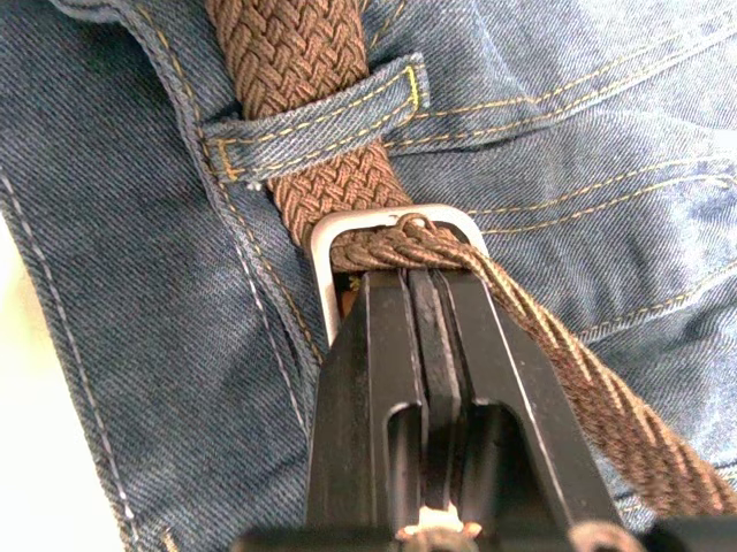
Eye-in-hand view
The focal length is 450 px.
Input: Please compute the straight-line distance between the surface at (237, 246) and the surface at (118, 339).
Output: 1.3 in
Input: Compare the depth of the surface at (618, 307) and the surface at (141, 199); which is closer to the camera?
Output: the surface at (141, 199)
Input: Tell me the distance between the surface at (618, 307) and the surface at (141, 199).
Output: 5.1 in
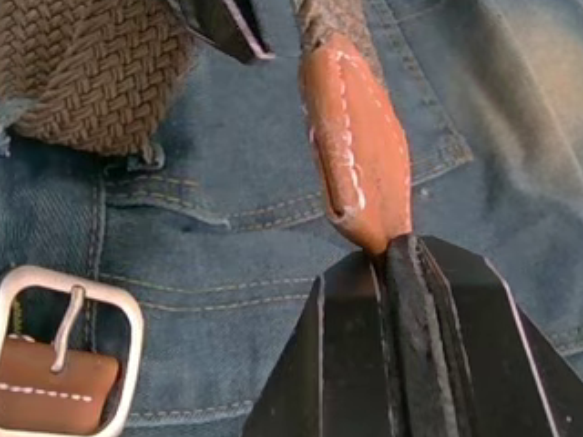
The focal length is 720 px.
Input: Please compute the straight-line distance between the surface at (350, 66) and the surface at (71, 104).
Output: 4.5 in
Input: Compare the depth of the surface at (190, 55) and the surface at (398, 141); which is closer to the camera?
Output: the surface at (398, 141)
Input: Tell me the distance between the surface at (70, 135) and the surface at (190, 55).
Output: 1.6 in
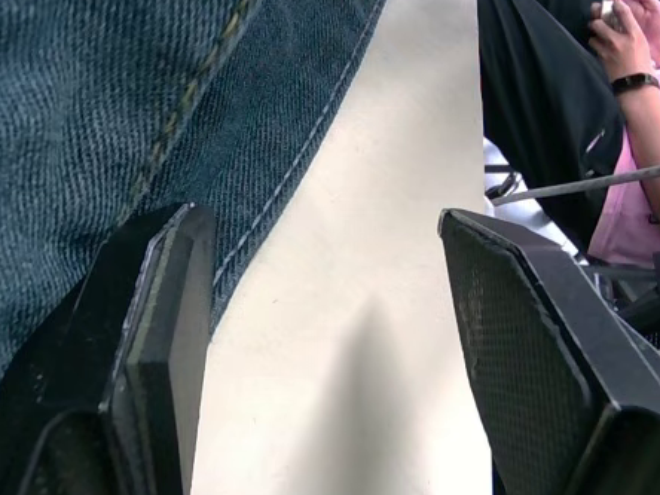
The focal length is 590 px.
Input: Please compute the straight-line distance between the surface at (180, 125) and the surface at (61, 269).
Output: 1.3 in
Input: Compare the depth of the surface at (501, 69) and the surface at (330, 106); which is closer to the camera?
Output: the surface at (330, 106)
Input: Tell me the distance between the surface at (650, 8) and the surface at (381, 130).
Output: 39.9 in
